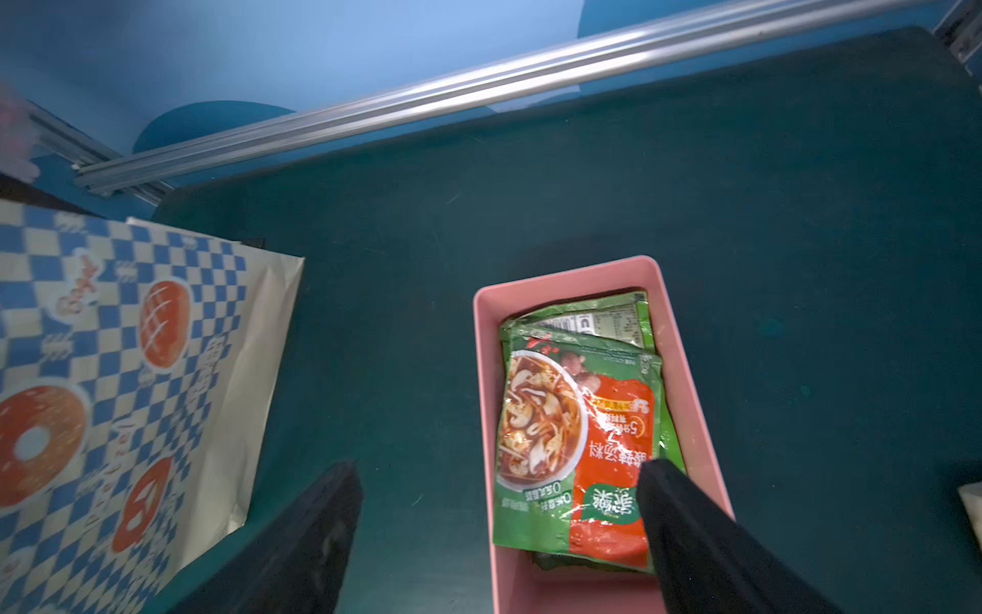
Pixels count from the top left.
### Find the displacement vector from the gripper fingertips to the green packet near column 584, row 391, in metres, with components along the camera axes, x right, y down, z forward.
(0.074, 0.021, 0.192)

